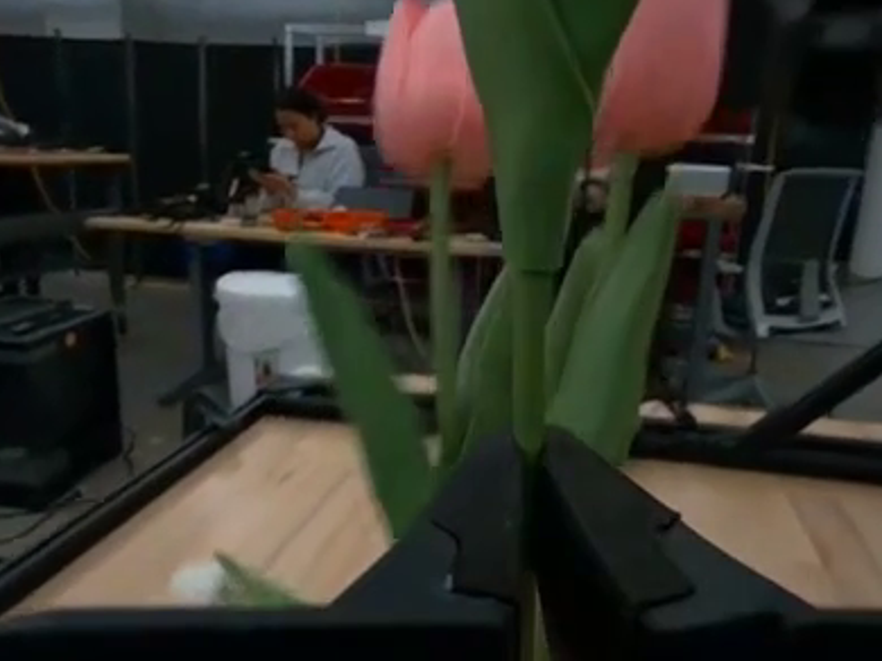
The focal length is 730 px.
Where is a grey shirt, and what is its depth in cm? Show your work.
Location: (326, 168)
Opposite edges: (293, 180), (352, 141)
Size in pixels = √((352 − 293)² + (180 − 141)²) = 71 px
Physical size ≈ 33.6 cm
Distance = focal length × physical size / size in pixels = 730 × 33.6 / 71 = 345.5 cm
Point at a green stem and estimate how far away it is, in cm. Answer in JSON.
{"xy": [534, 284], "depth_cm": 9.9}
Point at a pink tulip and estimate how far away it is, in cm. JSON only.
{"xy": [428, 105], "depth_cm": 15.8}
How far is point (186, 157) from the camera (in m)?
4.63
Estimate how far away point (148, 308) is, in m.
4.51
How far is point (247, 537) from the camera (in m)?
0.55
